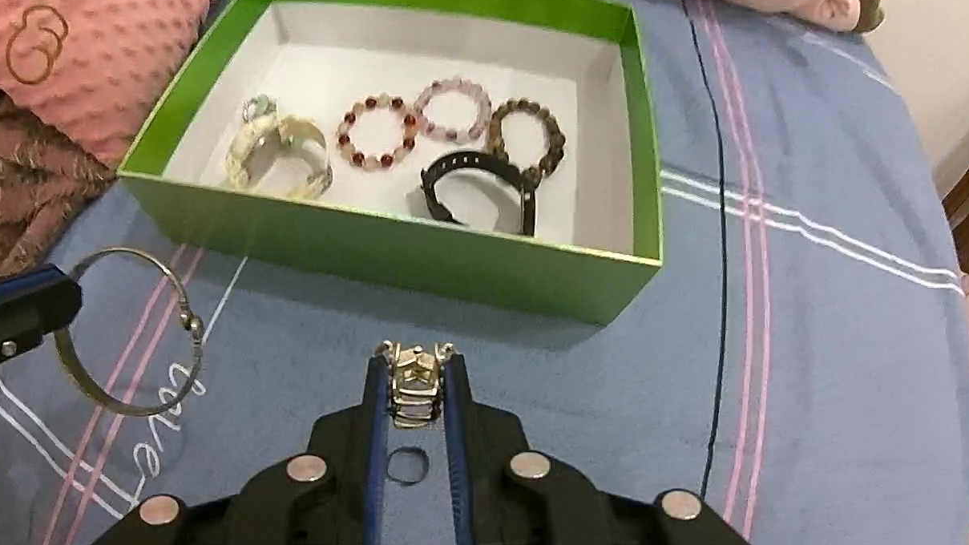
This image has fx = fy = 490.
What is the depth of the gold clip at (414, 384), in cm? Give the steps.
Actual size ≈ 2.2 cm
Edge pixels: (413, 428), (415, 345)
Size in pixels = √((415 - 413)² + (428 - 345)²) = 83 px
Distance = focal length · actual size / size in pixels = 490 · 2.2 / 83 = 13.0 cm
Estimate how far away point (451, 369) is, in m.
0.115
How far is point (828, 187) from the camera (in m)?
0.304
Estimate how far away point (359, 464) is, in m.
0.081
